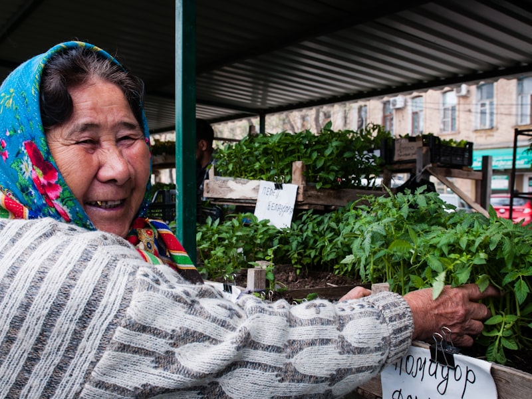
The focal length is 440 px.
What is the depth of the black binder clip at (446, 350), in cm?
131.9
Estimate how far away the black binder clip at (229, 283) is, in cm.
203.9
